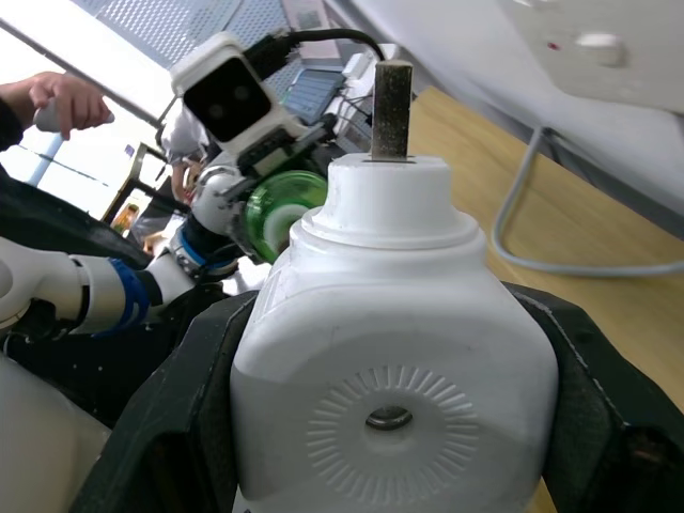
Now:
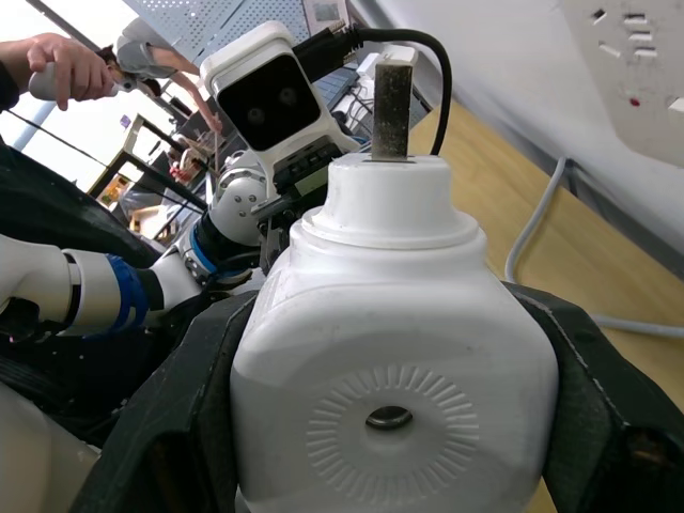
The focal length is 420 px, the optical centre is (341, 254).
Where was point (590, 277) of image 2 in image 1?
[571, 233]
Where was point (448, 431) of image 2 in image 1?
on the gripper
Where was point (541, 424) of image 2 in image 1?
on the gripper
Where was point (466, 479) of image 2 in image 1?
on the gripper
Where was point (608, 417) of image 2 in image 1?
on the gripper
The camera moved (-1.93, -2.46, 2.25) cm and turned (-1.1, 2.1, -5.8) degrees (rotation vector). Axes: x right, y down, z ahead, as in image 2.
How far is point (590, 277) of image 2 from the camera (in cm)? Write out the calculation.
Same point in image 1: (571, 233)
Lens distortion: small
Corrected for the turn = (571, 233) rotated by (1.1, -2.1, 5.8) degrees = (553, 248)
Parallax in x = 553 − 590 = -37 px
Pixels from centre = 553 − 341 = 212 px
Depth = (focal length × move right − pixels from centre × move ahead) / parallax = (420 × (-1.93) − 212 × 2.25) / (-37) = (-810.6 − 477) / (-37) = -1287.6 / (-37) = 34.8 cm
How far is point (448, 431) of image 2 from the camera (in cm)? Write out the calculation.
Same point in image 1: it moves with the camera, so can't triangulate
Estimated depth ≈ 7.1 cm
